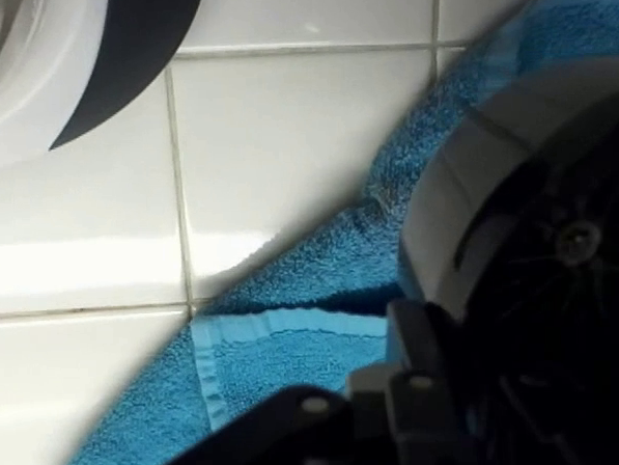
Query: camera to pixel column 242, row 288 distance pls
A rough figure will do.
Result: 34 cm
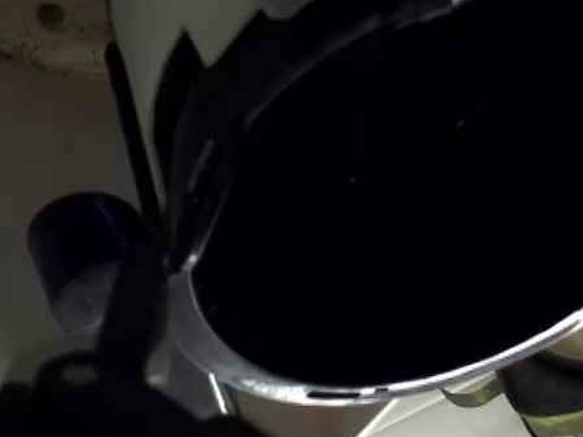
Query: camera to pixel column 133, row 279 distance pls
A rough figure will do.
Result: 14 cm
